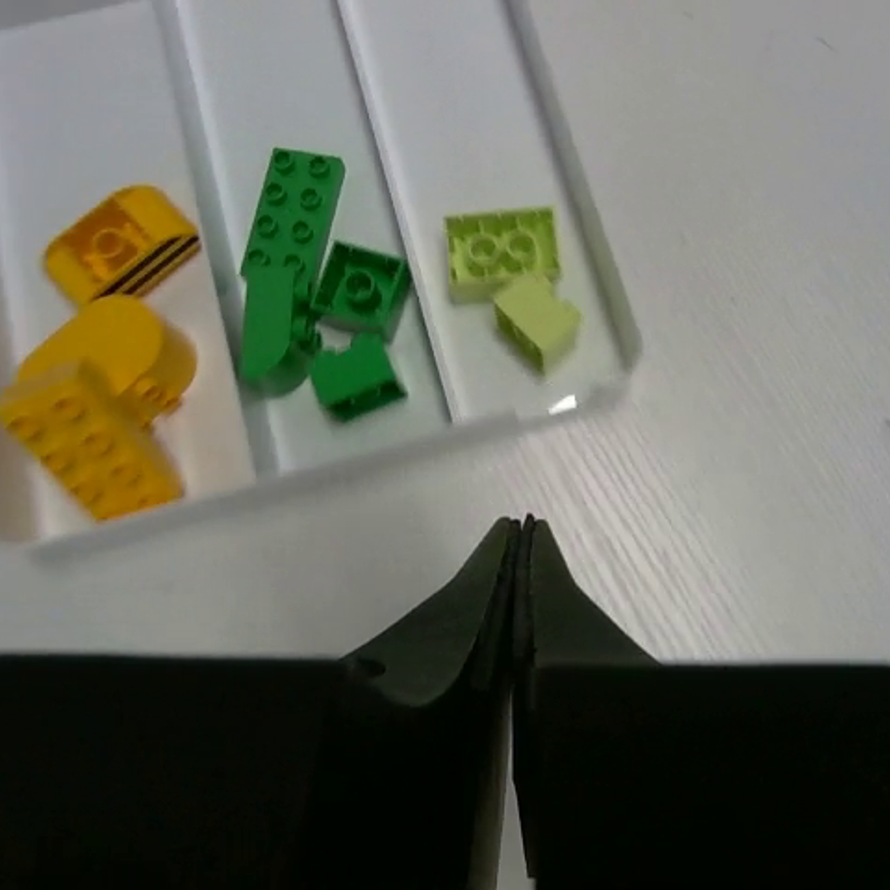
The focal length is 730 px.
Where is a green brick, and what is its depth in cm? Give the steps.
Location: (497, 249)
Endpoints: (449, 259), (556, 250)
Span in the image = √((556 − 449)² + (259 − 250)²) = 107 px
Actual span ≈ 4.5 cm
Distance from the camera = focal length × actual span ÷ span in the image = 730 × 4.5 ÷ 107 = 30.7 cm
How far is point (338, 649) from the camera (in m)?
0.292
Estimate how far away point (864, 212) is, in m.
0.334
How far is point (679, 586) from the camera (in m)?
0.301
